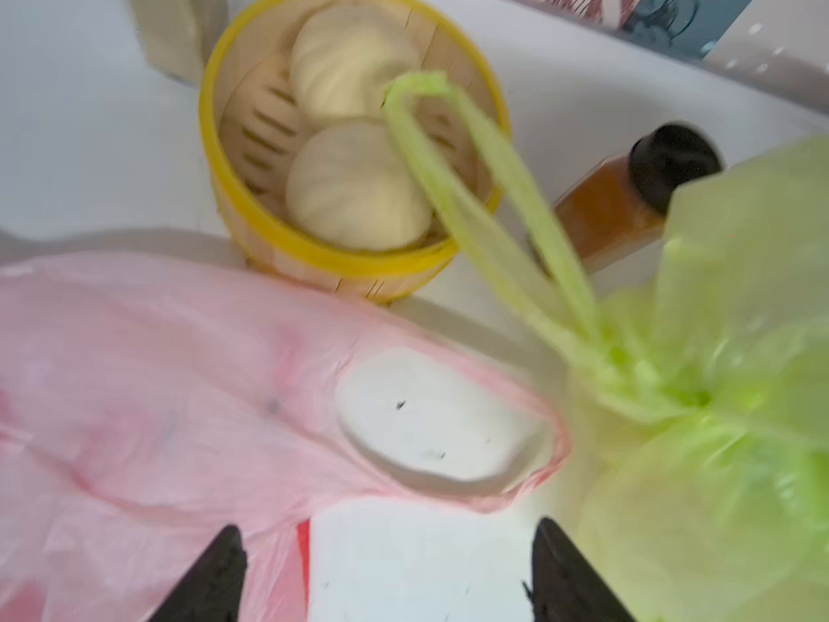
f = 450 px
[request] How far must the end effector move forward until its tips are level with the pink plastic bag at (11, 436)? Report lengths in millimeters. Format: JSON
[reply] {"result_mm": 95}
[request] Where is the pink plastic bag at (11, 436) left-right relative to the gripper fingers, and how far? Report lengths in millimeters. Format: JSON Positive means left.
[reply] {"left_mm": 171}
